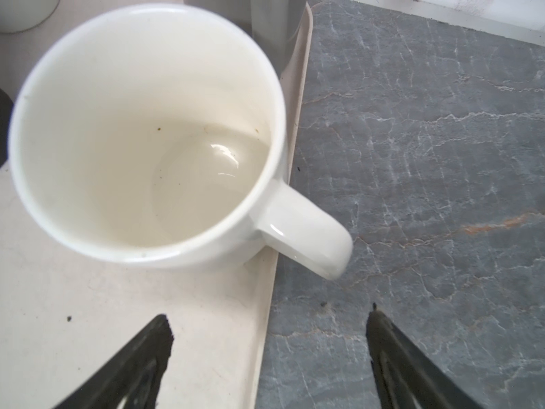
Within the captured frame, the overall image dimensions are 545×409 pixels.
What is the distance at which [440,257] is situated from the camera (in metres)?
0.168

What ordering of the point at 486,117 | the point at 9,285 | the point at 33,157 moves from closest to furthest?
1. the point at 33,157
2. the point at 9,285
3. the point at 486,117

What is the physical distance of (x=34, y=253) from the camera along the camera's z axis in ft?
0.448

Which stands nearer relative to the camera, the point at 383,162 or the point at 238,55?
the point at 238,55

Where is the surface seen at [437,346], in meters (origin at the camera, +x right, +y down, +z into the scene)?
(0.108, 0.087, 0.157)

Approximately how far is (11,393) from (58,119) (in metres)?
0.148

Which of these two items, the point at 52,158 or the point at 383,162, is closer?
the point at 52,158

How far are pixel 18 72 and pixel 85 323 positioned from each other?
16.6 centimetres

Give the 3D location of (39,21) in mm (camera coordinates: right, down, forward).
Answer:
(-169, -124, 160)

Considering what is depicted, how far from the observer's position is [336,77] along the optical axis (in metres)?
0.184

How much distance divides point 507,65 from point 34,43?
0.384 meters

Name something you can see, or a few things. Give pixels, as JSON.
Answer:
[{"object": "white mug", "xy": [144, 141]}]

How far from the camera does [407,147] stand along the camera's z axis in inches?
7.10

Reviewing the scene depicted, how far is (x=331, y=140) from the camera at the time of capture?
0.174 m

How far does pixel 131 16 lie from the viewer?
7.8cm

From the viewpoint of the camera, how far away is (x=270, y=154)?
0.228ft

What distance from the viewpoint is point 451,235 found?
0.172m

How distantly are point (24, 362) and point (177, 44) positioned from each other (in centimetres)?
17.6
